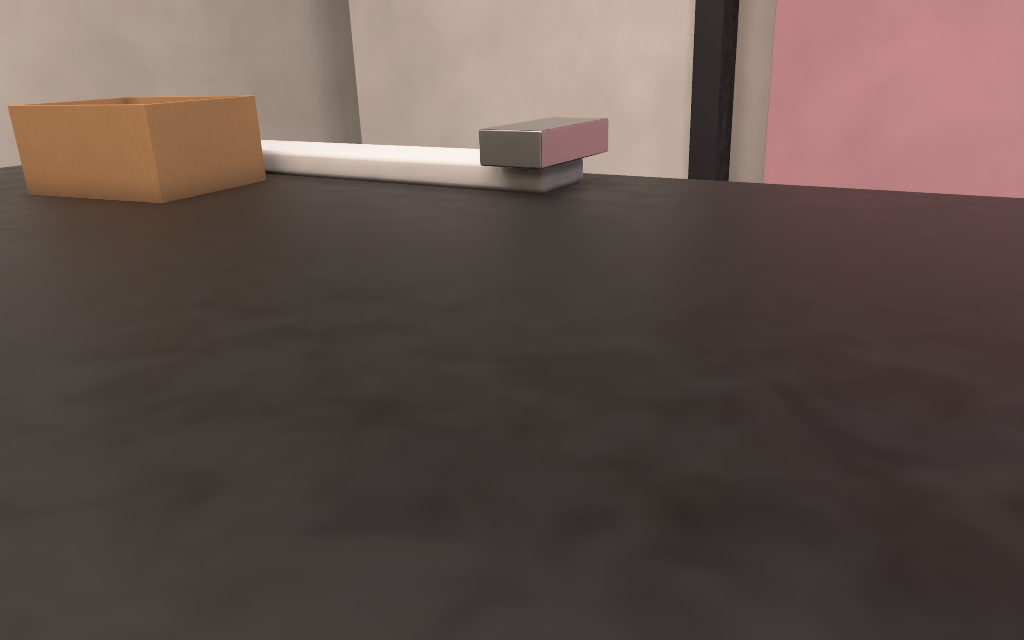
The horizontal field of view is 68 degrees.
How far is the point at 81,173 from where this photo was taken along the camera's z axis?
1.167 m

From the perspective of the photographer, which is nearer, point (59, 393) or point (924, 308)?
point (59, 393)

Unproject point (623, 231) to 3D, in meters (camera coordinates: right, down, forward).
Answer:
(0.123, -0.098, 0.844)

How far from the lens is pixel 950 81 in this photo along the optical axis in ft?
6.886

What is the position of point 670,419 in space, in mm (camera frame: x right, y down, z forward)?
(85, 53, 410)

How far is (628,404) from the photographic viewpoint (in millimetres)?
429

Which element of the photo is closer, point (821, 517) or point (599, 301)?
point (821, 517)

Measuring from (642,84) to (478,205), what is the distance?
1.706 metres

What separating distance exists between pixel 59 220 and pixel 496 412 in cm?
85.8

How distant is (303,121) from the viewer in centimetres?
320.2

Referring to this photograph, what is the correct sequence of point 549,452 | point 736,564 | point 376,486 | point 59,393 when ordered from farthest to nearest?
1. point 59,393
2. point 549,452
3. point 376,486
4. point 736,564

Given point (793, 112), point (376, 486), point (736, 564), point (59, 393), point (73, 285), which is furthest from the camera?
point (793, 112)

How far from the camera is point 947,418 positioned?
400mm

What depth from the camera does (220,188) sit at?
3.975 feet

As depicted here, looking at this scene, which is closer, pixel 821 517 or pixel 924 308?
pixel 821 517

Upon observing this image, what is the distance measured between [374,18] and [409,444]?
298.8 centimetres

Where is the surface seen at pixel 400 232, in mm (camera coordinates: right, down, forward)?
(-128, -101, 876)

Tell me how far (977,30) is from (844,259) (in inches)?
69.89

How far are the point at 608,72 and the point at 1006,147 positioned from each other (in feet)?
3.927

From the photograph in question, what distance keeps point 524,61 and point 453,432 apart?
100.11 inches

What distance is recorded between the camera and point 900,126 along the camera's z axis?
219.6 centimetres

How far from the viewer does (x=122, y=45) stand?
2.519 metres

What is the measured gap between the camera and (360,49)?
313.6cm
